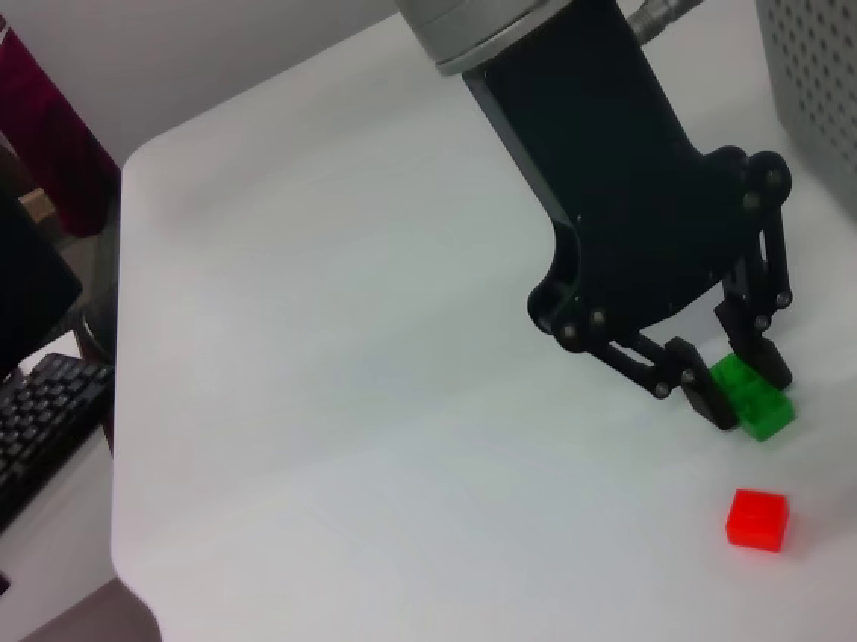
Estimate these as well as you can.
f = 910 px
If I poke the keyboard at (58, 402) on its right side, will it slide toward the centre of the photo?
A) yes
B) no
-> B)
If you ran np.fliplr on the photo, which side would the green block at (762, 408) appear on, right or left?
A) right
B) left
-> B)
